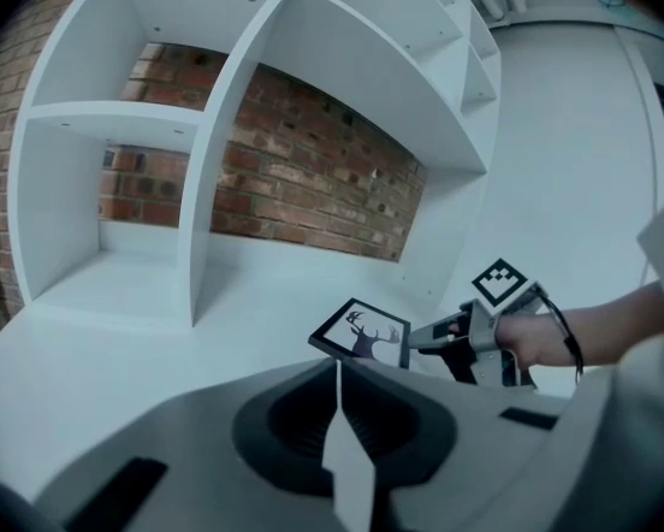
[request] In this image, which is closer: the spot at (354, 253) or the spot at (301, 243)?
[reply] I'd say the spot at (301, 243).
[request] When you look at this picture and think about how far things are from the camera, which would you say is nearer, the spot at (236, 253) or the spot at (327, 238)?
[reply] The spot at (236, 253).
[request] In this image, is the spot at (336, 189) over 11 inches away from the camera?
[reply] yes
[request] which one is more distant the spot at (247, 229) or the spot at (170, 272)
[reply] I think the spot at (247, 229).
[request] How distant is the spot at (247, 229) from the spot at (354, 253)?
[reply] My estimate is 16.0 inches.
